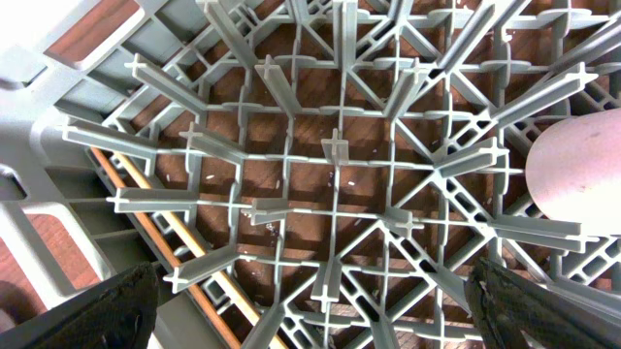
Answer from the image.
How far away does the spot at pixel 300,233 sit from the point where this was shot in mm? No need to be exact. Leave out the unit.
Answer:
246
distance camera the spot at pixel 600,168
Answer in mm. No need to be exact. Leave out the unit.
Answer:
156
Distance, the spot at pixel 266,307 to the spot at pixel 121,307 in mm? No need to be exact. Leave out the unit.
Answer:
180
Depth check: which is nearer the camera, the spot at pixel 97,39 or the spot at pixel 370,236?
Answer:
spot at pixel 370,236
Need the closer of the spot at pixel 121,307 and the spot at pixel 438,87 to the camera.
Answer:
spot at pixel 121,307
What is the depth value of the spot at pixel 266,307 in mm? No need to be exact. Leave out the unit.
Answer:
242
